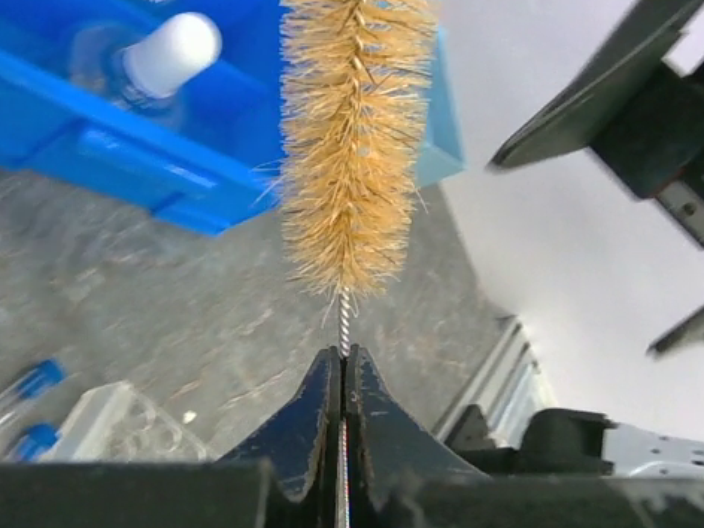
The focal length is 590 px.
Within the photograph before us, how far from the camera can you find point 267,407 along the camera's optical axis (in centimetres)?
39.8

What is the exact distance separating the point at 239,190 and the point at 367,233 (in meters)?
0.230

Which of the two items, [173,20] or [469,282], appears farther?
[469,282]

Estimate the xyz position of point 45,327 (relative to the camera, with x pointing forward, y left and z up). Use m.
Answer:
(0.296, 0.157, -0.032)

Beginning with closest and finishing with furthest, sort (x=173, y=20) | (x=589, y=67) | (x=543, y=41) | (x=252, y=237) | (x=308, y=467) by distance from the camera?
1. (x=308, y=467)
2. (x=589, y=67)
3. (x=173, y=20)
4. (x=252, y=237)
5. (x=543, y=41)

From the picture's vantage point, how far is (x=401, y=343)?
0.555 m

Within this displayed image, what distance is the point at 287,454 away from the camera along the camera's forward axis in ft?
0.267

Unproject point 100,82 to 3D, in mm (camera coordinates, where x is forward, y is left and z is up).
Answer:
(295, 126, 90)

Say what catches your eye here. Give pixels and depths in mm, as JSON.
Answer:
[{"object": "tan bristle brush", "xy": [358, 109], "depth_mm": 111}]

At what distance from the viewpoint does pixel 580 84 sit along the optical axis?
227mm

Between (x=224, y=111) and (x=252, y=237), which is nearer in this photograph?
(x=224, y=111)

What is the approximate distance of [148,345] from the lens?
13.36 inches

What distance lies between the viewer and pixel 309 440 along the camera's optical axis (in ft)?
0.285

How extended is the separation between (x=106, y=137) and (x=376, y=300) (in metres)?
0.317

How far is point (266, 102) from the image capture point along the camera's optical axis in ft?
1.290

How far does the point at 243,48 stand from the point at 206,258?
154mm

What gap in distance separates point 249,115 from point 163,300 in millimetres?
139

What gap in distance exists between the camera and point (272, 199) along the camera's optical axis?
35.1 cm
